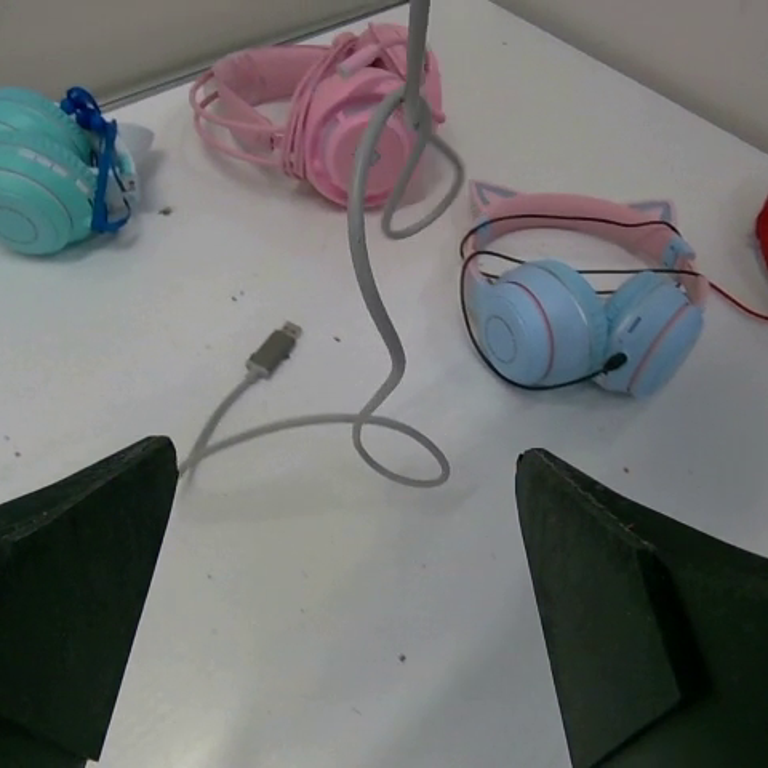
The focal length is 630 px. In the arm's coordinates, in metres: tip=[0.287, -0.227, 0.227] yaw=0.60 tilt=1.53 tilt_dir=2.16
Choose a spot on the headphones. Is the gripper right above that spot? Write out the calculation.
Headphones: pixel (544, 328)
Where the gripper would land: (313, 676)
Error right in the picture ≈ 0.128 m
Error up in the picture ≈ 0.184 m
Picture right, in the arm's axes = (cos(yaw), sin(yaw)) = (cos(0.60), sin(0.60)) = (0.825, 0.565)
Picture up, in the arm's axes = (-sin(yaw), cos(yaw)) = (-0.565, 0.825)
Move = error right * picture right + error up * picture up = 0.128 * (0.825, 0.565) + 0.184 * (-0.565, 0.825) = (0.002, 0.224) m
Goal = tip + move = (0.287, -0.227) + (0.002, 0.224) = (0.289, -0.003) m
Distance to move = sqrt(0.002^2 + 0.224^2) = 0.224 m
Lined up (within 0.02 m)? 0.224 >= 0.02, so no
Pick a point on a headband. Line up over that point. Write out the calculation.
Headband: pixel (583, 215)
Where the gripper would land: (313, 676)
Error right in the picture ≈ 0.203 m
Error up in the picture ≈ 0.353 m
Picture right, in the arm's axes = (cos(yaw), sin(yaw)) = (cos(0.60), sin(0.60)) = (0.825, 0.565)
Picture up, in the arm's axes = (-sin(yaw), cos(yaw)) = (-0.565, 0.825)
Move = error right * picture right + error up * picture up = 0.203 * (0.825, 0.565) + 0.353 * (-0.565, 0.825) = (-0.032, 0.406) m
Goal = tip + move = (0.287, -0.227) + (-0.032, 0.406) = (0.255, 0.179) m
Distance to move = sqrt((-0.032)^2 + 0.406^2) = 0.407 m
Lined up already (within 0.02 m)? 0.407 >= 0.02, so no
